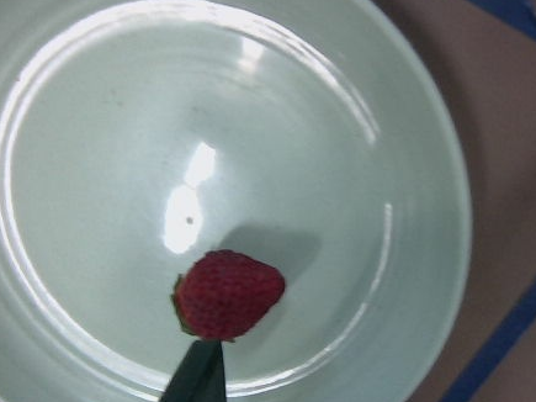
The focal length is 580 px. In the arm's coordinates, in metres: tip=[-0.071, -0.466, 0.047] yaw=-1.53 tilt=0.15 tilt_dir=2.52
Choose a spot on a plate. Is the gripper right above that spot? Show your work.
Plate: at (173, 93)
Spot straight below the gripper: (400, 294)
Offset right in the image ≈ -0.074 m
Offset up in the image ≈ 0.067 m
Image right, in the arm's axes = (cos(yaw), sin(yaw)) = (cos(-1.53), sin(-1.53)) = (0.041, -0.999)
Image up, in the arm's axes = (-sin(yaw), cos(yaw)) = (0.999, 0.041)
Move = offset right × image right + offset up × image up = -0.074 × (0.041, -0.999) + 0.067 × (0.999, 0.041) = (0.064, 0.077) m
Goal = tip + move = (-0.071, -0.466) + (0.064, 0.077) = (-0.007, -0.389) m
Distance to move = √(0.064² + 0.077²) = 0.100 m
Lined up (within 0.02 m)? 0.100 ≥ 0.02, so no
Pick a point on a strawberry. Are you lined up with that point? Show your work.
Strawberry: at (229, 287)
Spot straight below the gripper: (400, 294)
Offset right in the image ≈ -0.055 m
Offset up in the image ≈ 0.007 m
Image right, in the arm's axes = (cos(yaw), sin(yaw)) = (cos(-1.53), sin(-1.53)) = (0.041, -0.999)
Image up, in the arm's axes = (-sin(yaw), cos(yaw)) = (0.999, 0.041)
Move = offset right × image right + offset up × image up = -0.055 × (0.041, -0.999) + 0.007 × (0.999, 0.041) = (0.005, 0.055) m
Goal = tip + move = (-0.071, -0.466) + (0.005, 0.055) = (-0.066, -0.411) m
Distance to move = √(0.005² + 0.055²) = 0.055 m
Lined up (within 0.02 m)? 0.055 ≥ 0.02, so no
